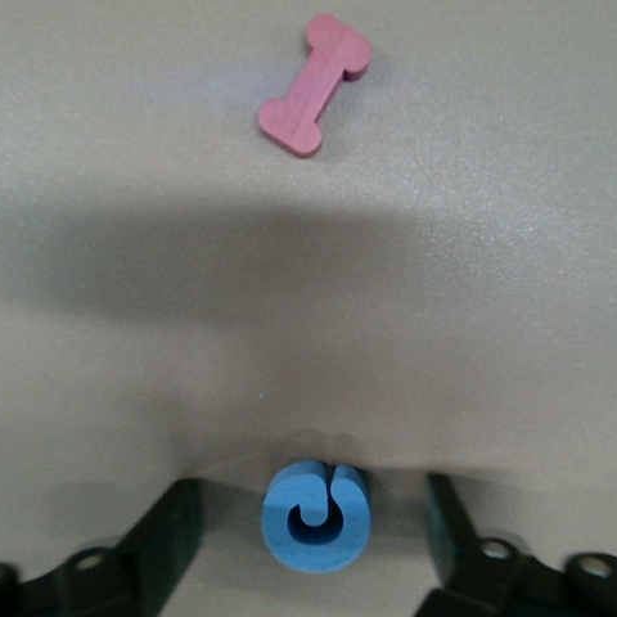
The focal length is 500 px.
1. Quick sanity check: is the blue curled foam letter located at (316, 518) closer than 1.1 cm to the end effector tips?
Nope.
